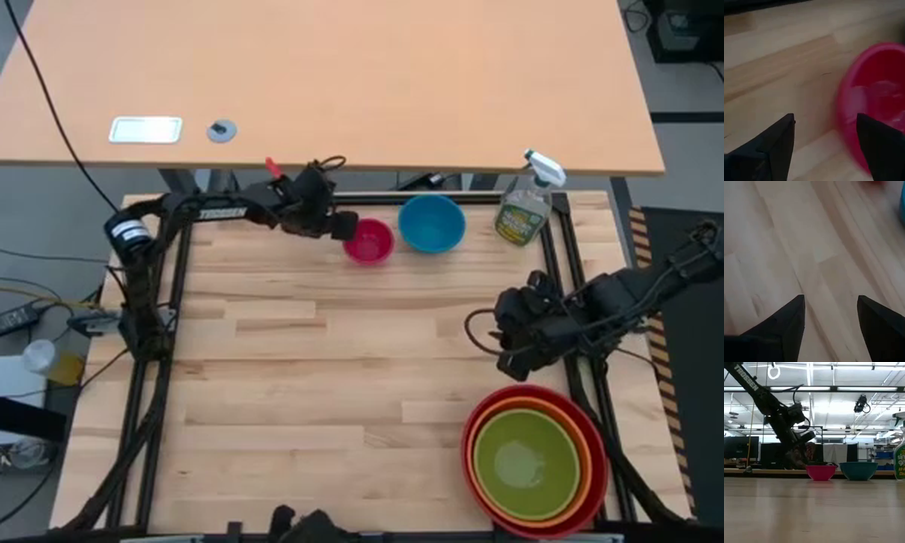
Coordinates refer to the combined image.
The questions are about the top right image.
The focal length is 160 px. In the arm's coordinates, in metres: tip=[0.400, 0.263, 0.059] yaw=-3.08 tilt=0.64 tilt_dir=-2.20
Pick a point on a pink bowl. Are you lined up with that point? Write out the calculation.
Pink bowl: pixel (887, 100)
Where the gripper would land if lowered vertically: (800, 118)
Offset right in the picture ≈ 0.089 m
Offset up in the picture ≈ 0.019 m
Picture right, in the arm's axes = (cos(yaw), sin(yaw)) = (cos(-3.08), sin(-3.08)) = (-0.998, -0.062)
Picture up, in the arm's axes = (-sin(yaw), cos(yaw)) = (0.062, -0.998)
Move = offset right * picture right + offset up * picture up = 0.089 * (-0.998, -0.062) + 0.019 * (0.062, -0.998) = (-0.088, -0.024) m
Target = tip + move = (0.400, 0.263) + (-0.088, -0.024) = (0.312, 0.239) m
Distance to move = sqrt((-0.088)^2 + (-0.024)^2) = 0.091 m
Lined up (within 0.02 m)? 0.091 >= 0.02, so no
